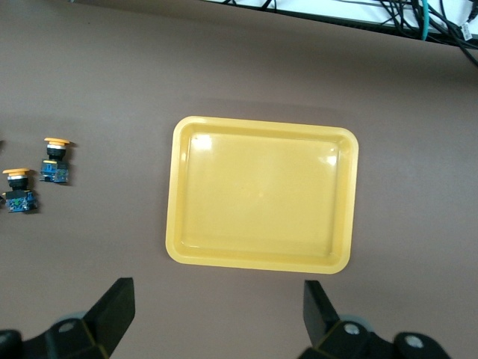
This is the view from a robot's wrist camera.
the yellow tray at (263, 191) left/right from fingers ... right: 5.6cm
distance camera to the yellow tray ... 54.5cm
